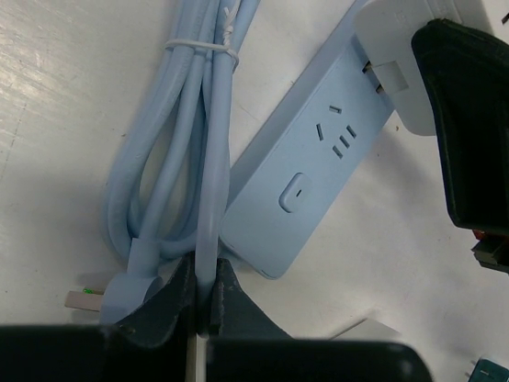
Shifting my gaze from the white plug to the blue power strip in this shot, do my eyes move right or left? left
With x increasing rightward in the image, would sorting the list [the white plug, the blue power strip] by ascending x leave it unchanged? no
Cropping slivers off the image's lower edge, which object is lost sooner, the blue power strip or the white plug? the blue power strip
